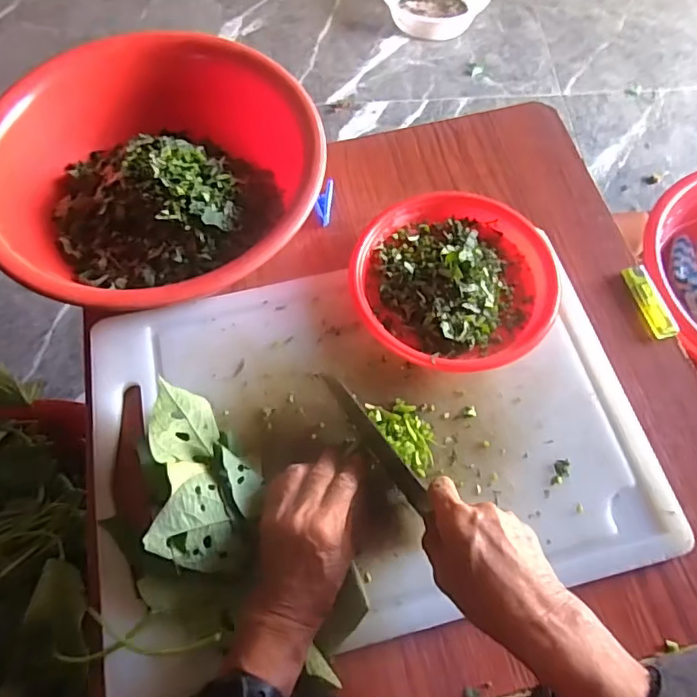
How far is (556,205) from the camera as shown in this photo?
2.027 feet

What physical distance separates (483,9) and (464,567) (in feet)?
5.09

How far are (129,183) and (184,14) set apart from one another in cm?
118.8

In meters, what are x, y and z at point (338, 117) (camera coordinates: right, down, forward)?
(-0.026, -0.577, 1.332)

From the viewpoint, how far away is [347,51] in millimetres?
1417

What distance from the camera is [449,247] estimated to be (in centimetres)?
55.1

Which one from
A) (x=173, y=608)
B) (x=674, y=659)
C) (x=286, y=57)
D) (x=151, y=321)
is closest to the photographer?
(x=173, y=608)

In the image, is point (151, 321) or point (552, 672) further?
point (151, 321)

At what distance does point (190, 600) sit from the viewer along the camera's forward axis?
43.3 cm

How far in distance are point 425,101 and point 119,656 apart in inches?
50.74

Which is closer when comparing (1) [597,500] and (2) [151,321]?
(1) [597,500]

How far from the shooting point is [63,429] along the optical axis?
63.1 cm

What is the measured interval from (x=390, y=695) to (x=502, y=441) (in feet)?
0.74

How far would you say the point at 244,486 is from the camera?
45.3 cm

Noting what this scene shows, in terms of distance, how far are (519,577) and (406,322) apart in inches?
10.19

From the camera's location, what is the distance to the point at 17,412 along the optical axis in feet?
2.01

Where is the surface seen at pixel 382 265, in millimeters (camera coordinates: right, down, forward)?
(35, -87, 561)

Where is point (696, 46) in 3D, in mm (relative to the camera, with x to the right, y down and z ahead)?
(987, -856, 1514)

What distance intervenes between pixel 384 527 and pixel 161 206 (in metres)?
0.36

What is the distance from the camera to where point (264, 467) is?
485 mm

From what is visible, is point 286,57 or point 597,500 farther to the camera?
point 286,57

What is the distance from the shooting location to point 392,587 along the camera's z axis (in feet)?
1.52

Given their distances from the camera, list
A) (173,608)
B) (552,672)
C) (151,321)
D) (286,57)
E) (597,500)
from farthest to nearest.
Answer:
(286,57) > (151,321) > (597,500) > (173,608) > (552,672)
